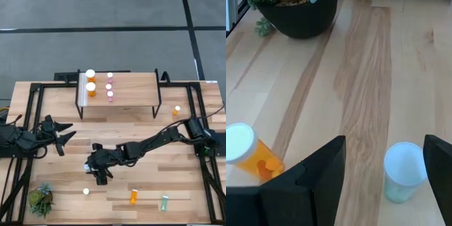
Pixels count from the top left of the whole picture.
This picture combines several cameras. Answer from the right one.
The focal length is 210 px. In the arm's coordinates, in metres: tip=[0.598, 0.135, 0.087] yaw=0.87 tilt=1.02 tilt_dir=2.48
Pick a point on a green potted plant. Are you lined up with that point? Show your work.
Green potted plant: at (294, 12)
Spot straight below the gripper: (386, 160)
Gap right in the picture ≈ -0.091 m
Gap up in the picture ≈ 0.171 m
Picture right, in the arm's axes = (cos(yaw), sin(yaw)) = (cos(0.87), sin(0.87)) = (0.645, 0.764)
Picture up, in the arm's axes = (-sin(yaw), cos(yaw)) = (-0.764, 0.645)
Move = gap right * picture right + gap up * picture up = -0.091 * (0.645, 0.764) + 0.171 * (-0.764, 0.645) = (-0.189, 0.041) m
Target = tip + move = (0.598, 0.135) + (-0.189, 0.041) = (0.409, 0.176) m
Length of the move = sqrt((-0.189)^2 + 0.041^2) = 0.193 m
Lined up (within 0.02 m)? 0.193 >= 0.02, so no
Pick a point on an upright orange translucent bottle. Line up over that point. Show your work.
Upright orange translucent bottle: at (244, 152)
Spot straight below the gripper: (386, 160)
Gap right in the picture ≈ -0.087 m
Gap up in the picture ≈ 0.006 m
Picture right, in the arm's axes = (cos(yaw), sin(yaw)) = (cos(0.87), sin(0.87)) = (0.645, 0.764)
Picture up, in the arm's axes = (-sin(yaw), cos(yaw)) = (-0.764, 0.645)
Move = gap right * picture right + gap up * picture up = -0.087 * (0.645, 0.764) + 0.006 * (-0.764, 0.645) = (-0.061, -0.063) m
Target = tip + move = (0.598, 0.135) + (-0.061, -0.063) = (0.537, 0.072) m
Length of the move = sqrt((-0.061)^2 + (-0.063)^2) = 0.088 m
Lined up before moving (within 0.02 m)? 0.088 >= 0.02, so no
